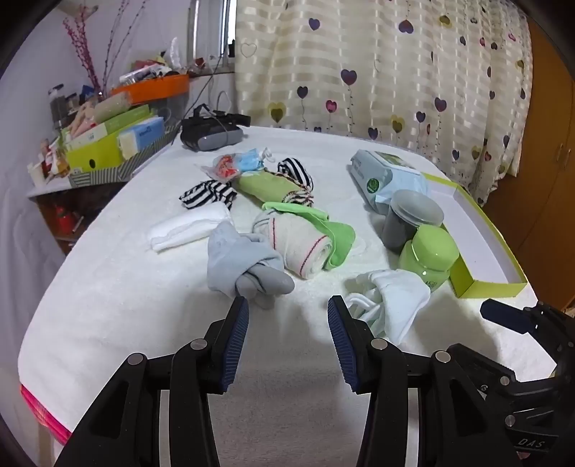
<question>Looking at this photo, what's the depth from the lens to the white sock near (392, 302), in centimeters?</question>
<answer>13.8 centimeters</answer>
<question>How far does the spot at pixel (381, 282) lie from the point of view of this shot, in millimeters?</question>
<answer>149 millimeters</answer>
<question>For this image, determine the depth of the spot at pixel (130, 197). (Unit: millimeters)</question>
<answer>300 millimeters</answer>
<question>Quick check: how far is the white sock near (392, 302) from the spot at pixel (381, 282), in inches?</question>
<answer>0.7 inches</answer>
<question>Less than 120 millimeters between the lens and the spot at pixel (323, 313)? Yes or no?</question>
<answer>no</answer>
